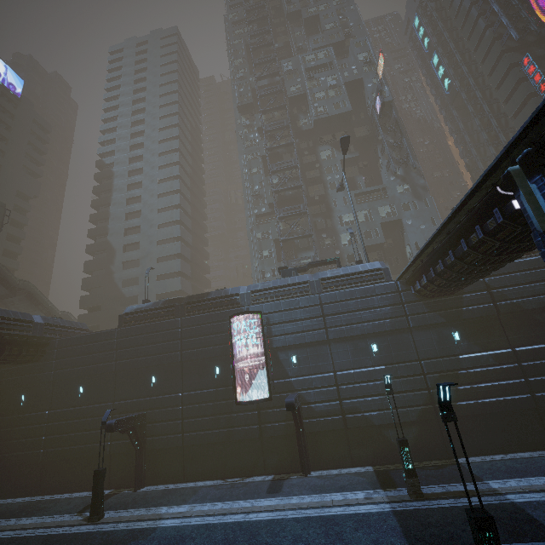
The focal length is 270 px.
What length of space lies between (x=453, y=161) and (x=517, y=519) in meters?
74.0

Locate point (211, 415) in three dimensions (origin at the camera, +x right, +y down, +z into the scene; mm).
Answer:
(-4615, 10877, 20656)

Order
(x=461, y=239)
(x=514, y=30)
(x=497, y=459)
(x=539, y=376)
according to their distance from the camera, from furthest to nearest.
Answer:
(x=514, y=30) → (x=539, y=376) → (x=497, y=459) → (x=461, y=239)

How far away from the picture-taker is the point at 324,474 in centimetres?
1750

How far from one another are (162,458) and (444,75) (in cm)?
7150

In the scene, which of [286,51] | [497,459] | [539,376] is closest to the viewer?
[497,459]

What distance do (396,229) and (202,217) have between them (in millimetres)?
36840

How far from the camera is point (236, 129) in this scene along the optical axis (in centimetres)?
5238

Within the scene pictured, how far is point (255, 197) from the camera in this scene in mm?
43031

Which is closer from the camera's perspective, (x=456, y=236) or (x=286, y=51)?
(x=456, y=236)

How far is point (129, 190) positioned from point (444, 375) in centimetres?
5293

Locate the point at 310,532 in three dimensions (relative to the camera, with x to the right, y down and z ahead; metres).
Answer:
(1.61, 11.07, 11.59)

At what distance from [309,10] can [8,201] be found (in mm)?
66484

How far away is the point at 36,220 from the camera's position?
72.7 metres

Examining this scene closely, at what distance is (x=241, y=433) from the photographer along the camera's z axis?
1972 centimetres

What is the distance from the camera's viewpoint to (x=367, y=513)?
12.4 meters

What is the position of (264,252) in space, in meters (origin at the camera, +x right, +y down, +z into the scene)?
(-1.18, -2.93, 39.84)

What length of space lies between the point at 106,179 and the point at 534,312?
203 ft

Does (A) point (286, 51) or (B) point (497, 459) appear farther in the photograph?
(A) point (286, 51)

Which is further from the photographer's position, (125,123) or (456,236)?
(125,123)

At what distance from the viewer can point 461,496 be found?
12.8m

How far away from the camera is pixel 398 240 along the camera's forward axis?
40812 millimetres

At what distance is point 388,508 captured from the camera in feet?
41.3
